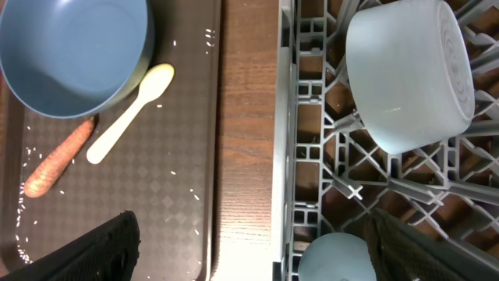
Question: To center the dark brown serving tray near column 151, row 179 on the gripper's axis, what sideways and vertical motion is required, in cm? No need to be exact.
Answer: left by 12, down by 10

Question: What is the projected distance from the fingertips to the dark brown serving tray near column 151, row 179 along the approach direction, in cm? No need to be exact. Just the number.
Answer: 19

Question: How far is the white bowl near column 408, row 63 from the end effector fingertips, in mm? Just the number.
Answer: 138

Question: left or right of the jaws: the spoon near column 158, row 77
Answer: left

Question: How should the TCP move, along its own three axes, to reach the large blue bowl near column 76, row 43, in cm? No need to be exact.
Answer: left by 23, up by 5, forward by 29

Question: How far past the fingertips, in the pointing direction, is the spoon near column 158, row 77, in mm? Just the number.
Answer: 236

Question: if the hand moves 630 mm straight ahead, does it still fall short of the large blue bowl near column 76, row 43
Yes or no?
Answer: no

